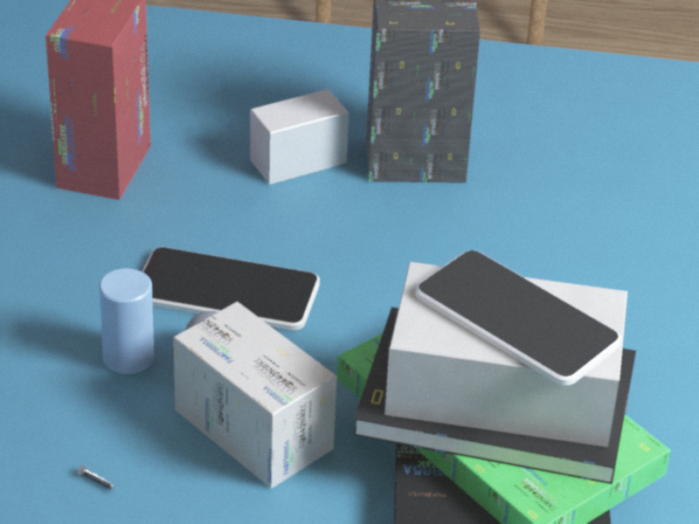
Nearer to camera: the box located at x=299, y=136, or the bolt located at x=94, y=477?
The bolt is closer to the camera.
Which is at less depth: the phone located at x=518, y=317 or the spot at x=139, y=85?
Closer: the phone located at x=518, y=317
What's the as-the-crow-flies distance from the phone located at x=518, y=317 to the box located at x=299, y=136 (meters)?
I get 0.42 m.
